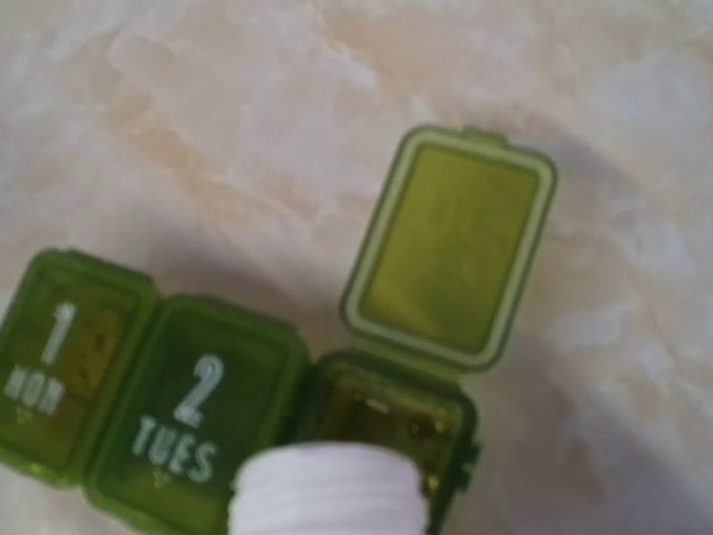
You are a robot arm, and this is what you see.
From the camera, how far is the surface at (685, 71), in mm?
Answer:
160 millimeters, roughly.
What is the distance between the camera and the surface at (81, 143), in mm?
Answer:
The depth is 177 millimeters.
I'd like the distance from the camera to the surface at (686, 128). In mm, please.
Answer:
Roughly 156 millimeters from the viewpoint.
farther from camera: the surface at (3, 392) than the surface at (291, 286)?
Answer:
no
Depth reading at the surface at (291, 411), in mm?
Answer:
123 millimeters.
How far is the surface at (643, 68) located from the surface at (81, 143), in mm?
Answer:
Around 131 millimeters, point to point.
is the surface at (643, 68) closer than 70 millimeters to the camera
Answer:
no
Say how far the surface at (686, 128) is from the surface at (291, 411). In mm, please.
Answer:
It comes to 102 millimeters.
